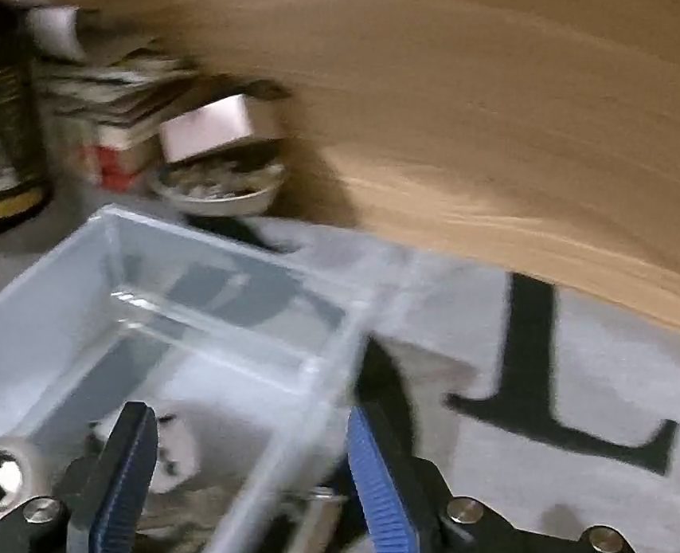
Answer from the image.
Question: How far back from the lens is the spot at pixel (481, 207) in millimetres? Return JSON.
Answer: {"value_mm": 400}

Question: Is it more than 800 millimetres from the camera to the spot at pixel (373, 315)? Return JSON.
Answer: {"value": false}

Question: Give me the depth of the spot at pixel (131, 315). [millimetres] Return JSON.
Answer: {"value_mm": 292}

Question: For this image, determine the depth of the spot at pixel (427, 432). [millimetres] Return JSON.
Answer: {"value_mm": 262}

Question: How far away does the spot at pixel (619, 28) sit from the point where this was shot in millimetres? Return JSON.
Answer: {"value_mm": 284}

